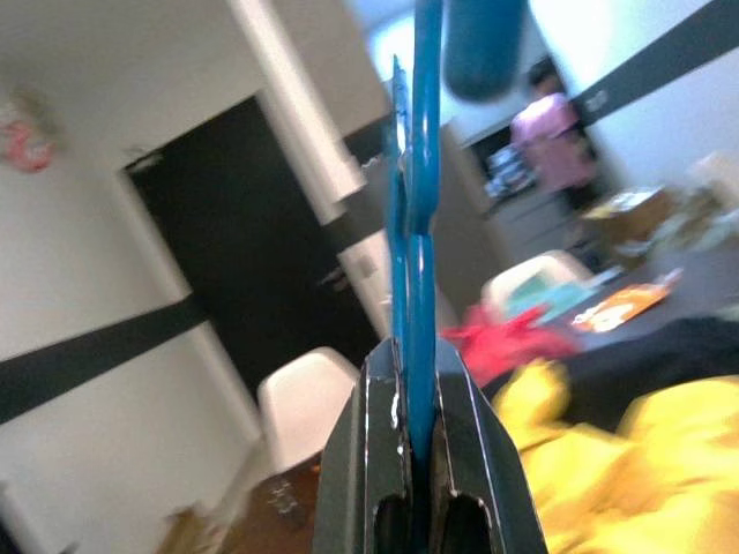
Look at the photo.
Tell me the distance from the viewpoint to pixel (413, 127). (in centimetres) No need to be exact. Write numbers in words.
Eight centimetres.

Is pixel (409, 349) further away from the camera than pixel (530, 283)?
No.

Please report the distance between the lens and pixel (370, 414). (in centimetres) No need to be exact. Write numbers in words.
Eight centimetres.

Estimate depth: pixel (457, 524). (in centimetres) No need to be exact. Write numbers in words.
Six centimetres.

Camera distance of pixel (427, 444) in centimetres? No need to be exact. Write numbers in words.
Eight centimetres.

